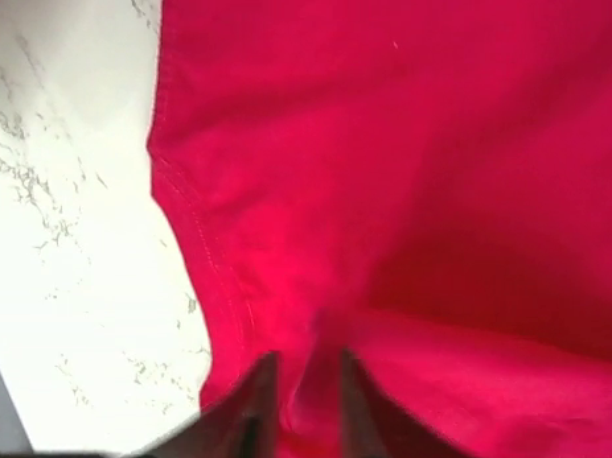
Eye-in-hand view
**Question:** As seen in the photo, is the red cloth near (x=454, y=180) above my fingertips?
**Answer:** yes

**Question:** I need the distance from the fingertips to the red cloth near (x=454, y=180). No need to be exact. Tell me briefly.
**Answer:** roughly 95mm

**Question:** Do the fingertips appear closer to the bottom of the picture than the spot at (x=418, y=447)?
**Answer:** no

